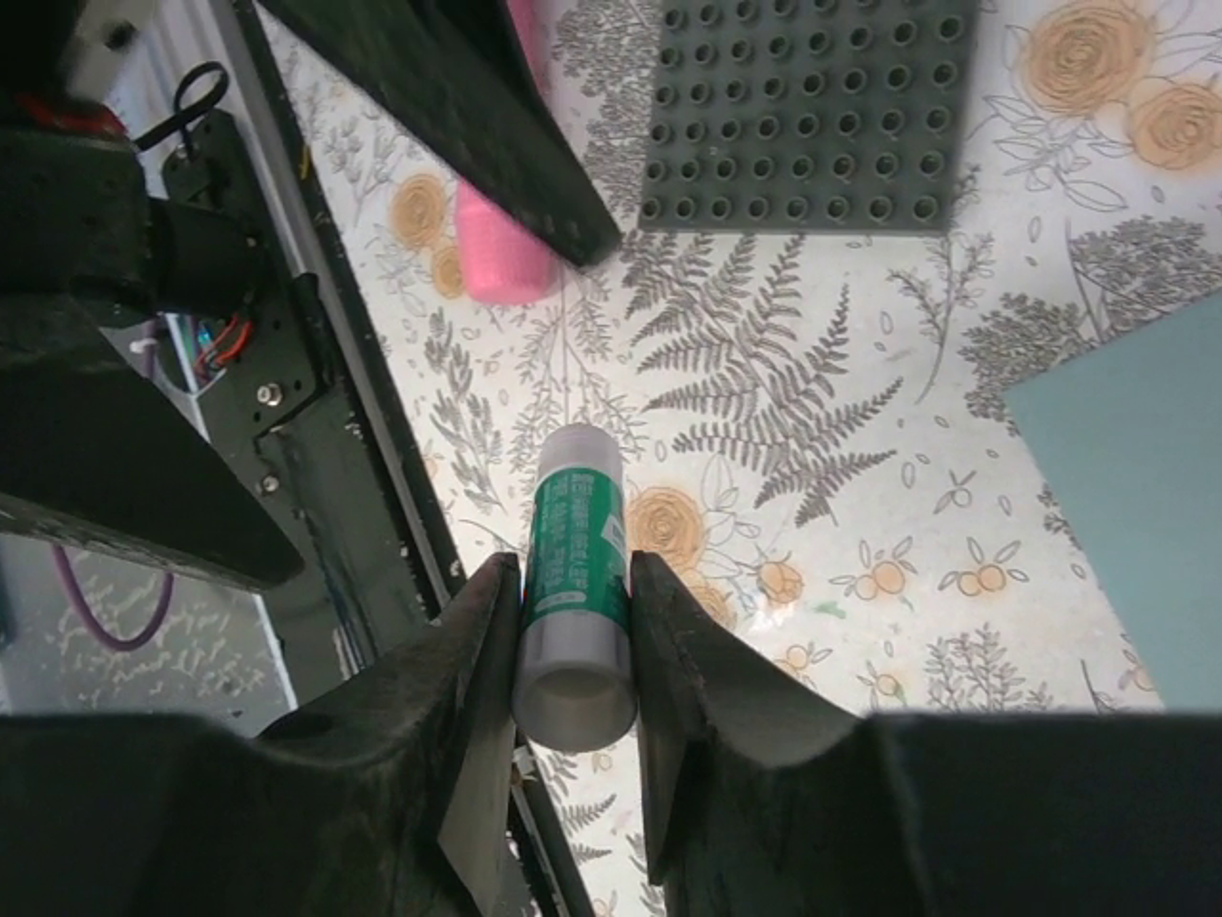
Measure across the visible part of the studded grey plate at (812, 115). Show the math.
Physical span ≈ 12.6 cm
Edges: (649, 113), (958, 118)
Span in the image = √((958 − 649)² + (118 − 113)²) = 309 px
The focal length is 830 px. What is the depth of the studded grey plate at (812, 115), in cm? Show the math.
Depth = focal length × physical span / span in the image = 830 × 12.6 / 309 = 33.8 cm
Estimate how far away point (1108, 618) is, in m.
0.289
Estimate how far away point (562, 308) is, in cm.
39.7
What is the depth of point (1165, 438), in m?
0.278
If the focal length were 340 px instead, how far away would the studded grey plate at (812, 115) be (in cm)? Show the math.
Depth = focal length × physical span / span in the image = 340 × 12.6 / 309 = 13.9 cm
